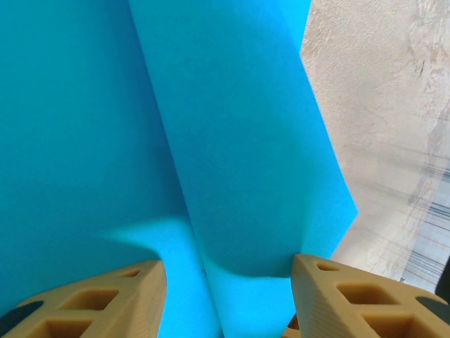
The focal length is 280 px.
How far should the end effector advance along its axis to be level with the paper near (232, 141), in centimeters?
0.7 centimeters
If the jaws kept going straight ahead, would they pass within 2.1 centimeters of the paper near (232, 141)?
No
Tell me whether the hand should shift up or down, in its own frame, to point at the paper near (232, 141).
Up
